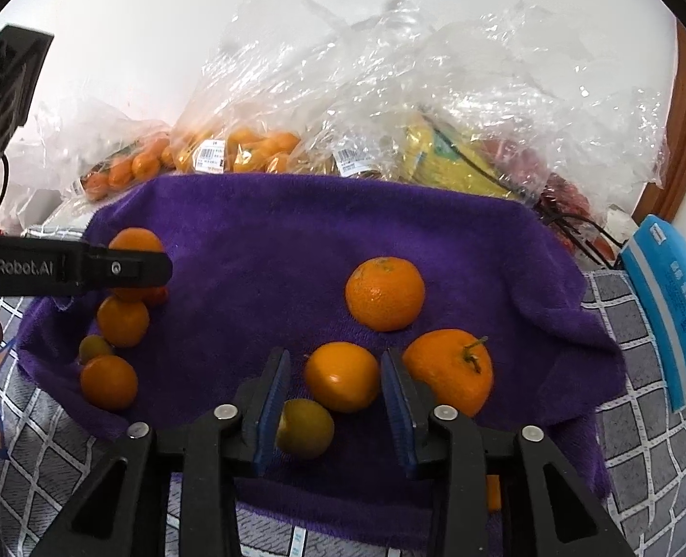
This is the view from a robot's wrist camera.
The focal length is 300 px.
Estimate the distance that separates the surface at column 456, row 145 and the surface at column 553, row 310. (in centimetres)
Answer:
16.6 centimeters
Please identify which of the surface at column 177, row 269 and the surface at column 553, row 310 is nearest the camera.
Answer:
the surface at column 553, row 310
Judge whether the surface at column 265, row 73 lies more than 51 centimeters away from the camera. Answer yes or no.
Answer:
no
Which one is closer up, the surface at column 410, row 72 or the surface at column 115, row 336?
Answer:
the surface at column 115, row 336
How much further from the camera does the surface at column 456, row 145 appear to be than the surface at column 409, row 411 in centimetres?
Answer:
15.1 centimeters
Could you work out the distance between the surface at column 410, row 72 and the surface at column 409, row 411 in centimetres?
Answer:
26.9 centimeters
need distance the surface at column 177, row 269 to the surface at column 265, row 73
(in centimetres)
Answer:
22.0 centimeters
